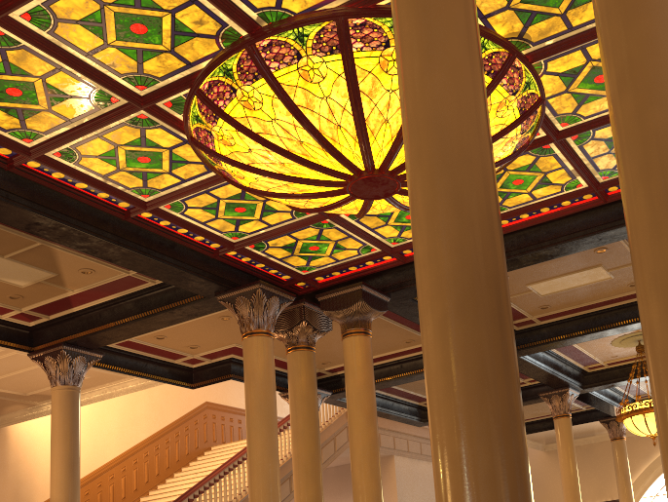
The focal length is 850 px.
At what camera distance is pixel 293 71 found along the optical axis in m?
6.38

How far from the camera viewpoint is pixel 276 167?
23.7ft

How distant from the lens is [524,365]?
14.2m

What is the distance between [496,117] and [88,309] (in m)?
6.38

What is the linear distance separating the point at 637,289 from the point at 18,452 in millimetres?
15981

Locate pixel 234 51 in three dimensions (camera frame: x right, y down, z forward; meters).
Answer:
(-0.69, -1.36, 6.41)

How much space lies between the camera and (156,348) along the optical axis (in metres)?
13.0

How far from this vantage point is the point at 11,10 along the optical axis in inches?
239

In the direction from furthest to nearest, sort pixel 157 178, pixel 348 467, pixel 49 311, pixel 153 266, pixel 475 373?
pixel 348 467, pixel 49 311, pixel 153 266, pixel 157 178, pixel 475 373

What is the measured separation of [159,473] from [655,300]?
1808cm

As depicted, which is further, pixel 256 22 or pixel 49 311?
pixel 49 311

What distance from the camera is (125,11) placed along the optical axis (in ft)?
20.3

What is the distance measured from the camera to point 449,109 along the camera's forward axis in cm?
332

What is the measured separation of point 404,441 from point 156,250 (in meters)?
13.4

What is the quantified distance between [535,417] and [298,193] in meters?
14.3

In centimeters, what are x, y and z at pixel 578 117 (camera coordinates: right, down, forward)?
(214, -118, 755)

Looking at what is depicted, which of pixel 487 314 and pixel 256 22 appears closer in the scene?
pixel 487 314

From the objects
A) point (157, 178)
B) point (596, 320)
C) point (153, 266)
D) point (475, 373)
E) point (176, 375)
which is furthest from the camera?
point (176, 375)

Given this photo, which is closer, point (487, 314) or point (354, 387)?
point (487, 314)

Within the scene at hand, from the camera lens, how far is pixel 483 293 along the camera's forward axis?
303 centimetres

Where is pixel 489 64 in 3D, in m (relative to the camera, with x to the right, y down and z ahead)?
(1.14, -1.36, 6.48)

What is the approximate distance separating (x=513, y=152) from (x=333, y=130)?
6.00 ft

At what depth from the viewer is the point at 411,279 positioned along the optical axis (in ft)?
34.0
